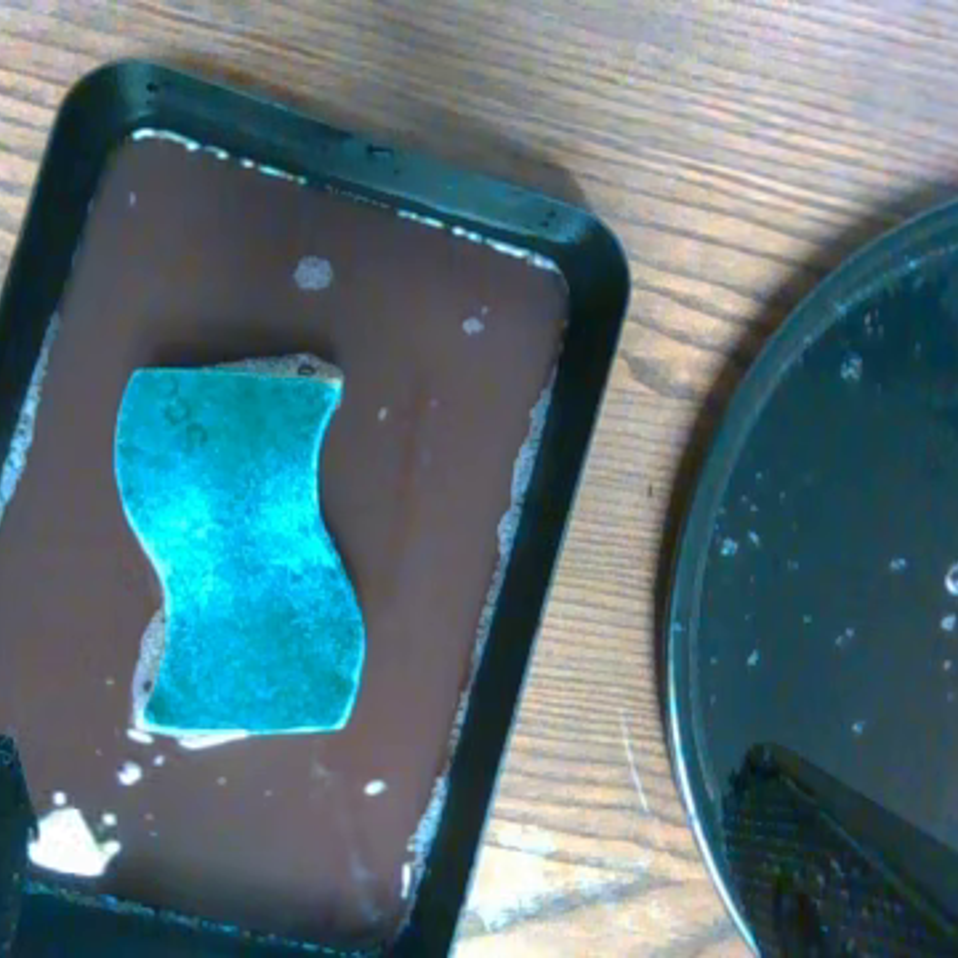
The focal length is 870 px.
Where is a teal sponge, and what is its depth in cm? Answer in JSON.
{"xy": [240, 554], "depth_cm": 27.6}
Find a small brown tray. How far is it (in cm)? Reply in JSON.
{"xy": [437, 533], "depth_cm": 31.0}
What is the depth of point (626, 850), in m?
0.323
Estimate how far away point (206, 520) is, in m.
0.273
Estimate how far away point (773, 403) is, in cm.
32.8
